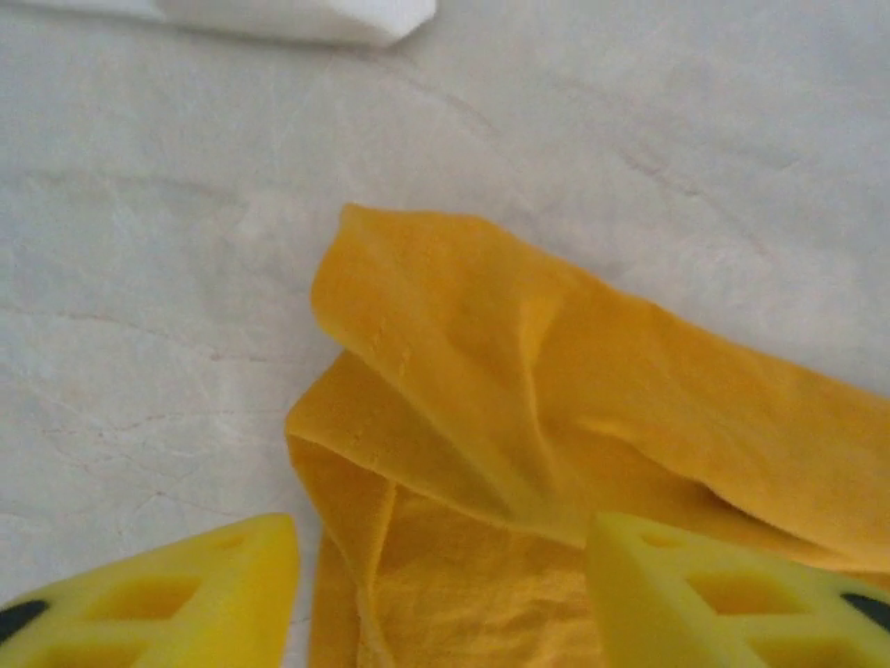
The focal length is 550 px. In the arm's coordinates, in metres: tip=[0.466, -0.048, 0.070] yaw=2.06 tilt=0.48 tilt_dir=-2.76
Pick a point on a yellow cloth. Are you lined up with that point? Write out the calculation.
Yellow cloth: at (508, 397)
Going straight down, the gripper lands at: (432, 491)
Gap right in the picture: about 0.017 m
Gap up in the picture: about 0.021 m
Picture right, in the arm's axes = (cos(yaw), sin(yaw)) = (cos(2.06), sin(2.06)) = (-0.470, 0.883)
Picture up, in the arm's axes = (-sin(yaw), cos(yaw)) = (-0.883, -0.470)
Move = gap right * picture right + gap up * picture up = 0.017 * (-0.470, 0.883) + 0.021 * (-0.883, -0.470) = (-0.027, 0.005) m
Target = tip + move = (0.466, -0.048) + (-0.027, 0.005) = (0.439, -0.043) m
Distance to move = sqrt((-0.027)^2 + 0.005^2) = 0.027 m
Lined up (within 0.02 m)? 0.027 >= 0.02, so no
